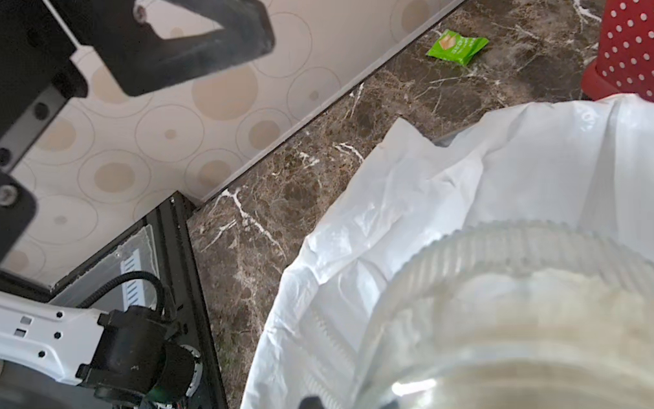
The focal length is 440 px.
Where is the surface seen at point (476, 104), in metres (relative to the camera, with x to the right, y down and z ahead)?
(0.206, -0.129, 0.577)

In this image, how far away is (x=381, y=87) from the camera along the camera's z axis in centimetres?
67.8

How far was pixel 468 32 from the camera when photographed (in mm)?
643

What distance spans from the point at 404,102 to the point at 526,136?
18.07 inches

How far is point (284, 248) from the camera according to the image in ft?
2.013

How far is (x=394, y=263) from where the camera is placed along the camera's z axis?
0.227 m

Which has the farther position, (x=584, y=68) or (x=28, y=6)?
(x=584, y=68)

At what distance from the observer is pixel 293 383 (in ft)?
0.702

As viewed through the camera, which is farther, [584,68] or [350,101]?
[350,101]

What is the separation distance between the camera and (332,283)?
0.226 m

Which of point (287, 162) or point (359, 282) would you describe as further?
point (287, 162)

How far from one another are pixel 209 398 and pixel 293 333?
1.259 ft

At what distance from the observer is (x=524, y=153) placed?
0.645 ft

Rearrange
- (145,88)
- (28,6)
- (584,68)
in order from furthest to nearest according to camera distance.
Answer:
1. (584,68)
2. (145,88)
3. (28,6)

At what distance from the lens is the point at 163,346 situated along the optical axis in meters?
0.511

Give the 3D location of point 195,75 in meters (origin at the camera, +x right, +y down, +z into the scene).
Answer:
(-0.045, -0.042, 0.151)

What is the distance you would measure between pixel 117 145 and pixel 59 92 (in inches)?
22.93

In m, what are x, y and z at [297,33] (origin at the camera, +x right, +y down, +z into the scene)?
(-0.045, -0.257, 0.685)

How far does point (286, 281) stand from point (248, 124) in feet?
1.871

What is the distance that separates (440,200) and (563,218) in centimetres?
6.3

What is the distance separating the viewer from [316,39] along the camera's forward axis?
704 mm

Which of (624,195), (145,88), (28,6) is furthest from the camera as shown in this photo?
(624,195)
